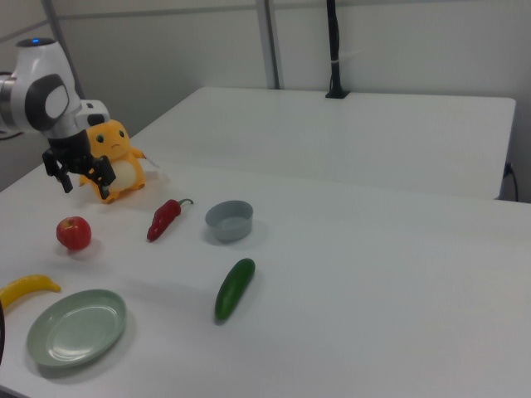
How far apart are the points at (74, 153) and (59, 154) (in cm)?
3.0
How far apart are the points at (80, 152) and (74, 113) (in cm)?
8.8
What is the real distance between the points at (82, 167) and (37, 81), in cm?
23.8
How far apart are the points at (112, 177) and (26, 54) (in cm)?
30.0
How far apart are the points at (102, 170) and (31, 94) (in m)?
0.24
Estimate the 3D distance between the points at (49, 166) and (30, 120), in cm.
25.1
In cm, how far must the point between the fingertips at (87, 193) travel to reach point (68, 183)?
4.8
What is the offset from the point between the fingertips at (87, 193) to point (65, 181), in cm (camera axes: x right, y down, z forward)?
-4.4, -2.7, -0.9
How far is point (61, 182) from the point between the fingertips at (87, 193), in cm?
5.9
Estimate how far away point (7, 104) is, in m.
0.83
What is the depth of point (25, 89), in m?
0.83
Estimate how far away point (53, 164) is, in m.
1.08
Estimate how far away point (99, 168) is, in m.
1.04
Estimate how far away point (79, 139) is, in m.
1.00
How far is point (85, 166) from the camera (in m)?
1.05
